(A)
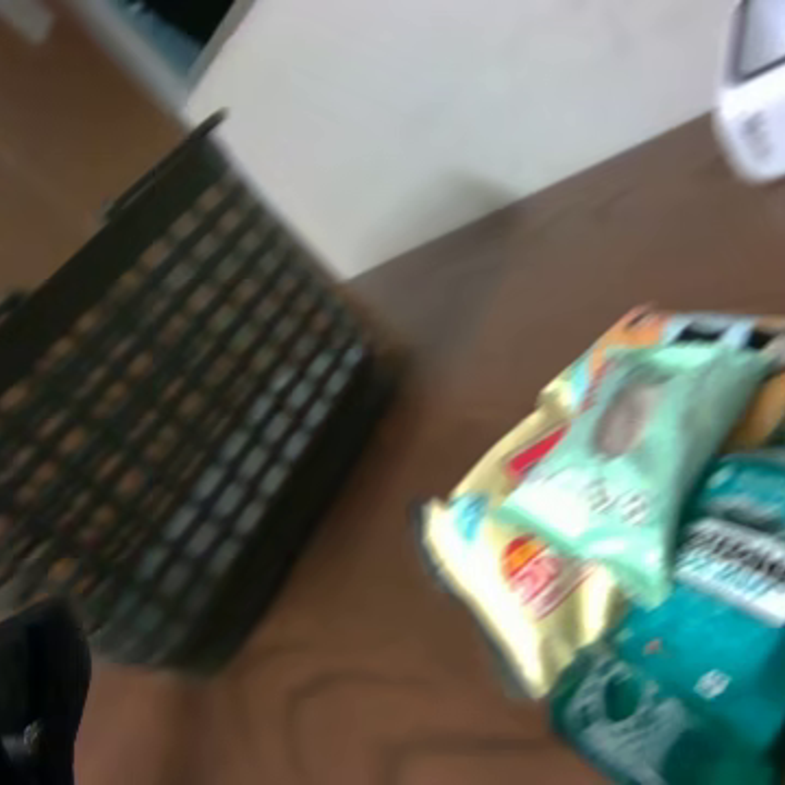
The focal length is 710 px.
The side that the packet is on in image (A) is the right.
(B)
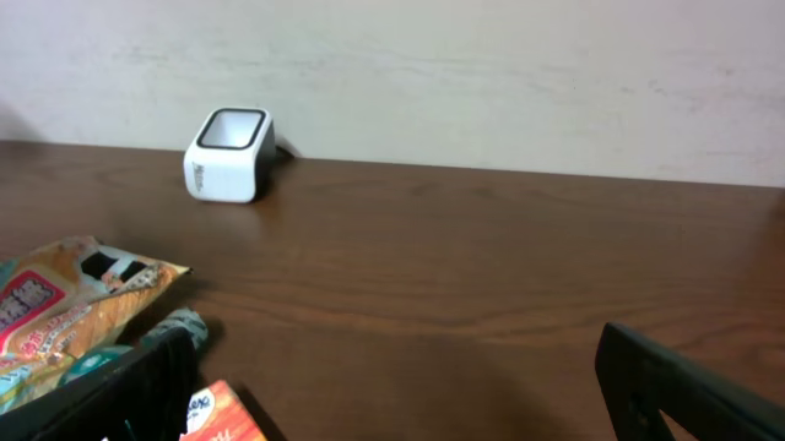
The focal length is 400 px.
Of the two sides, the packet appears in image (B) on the left.
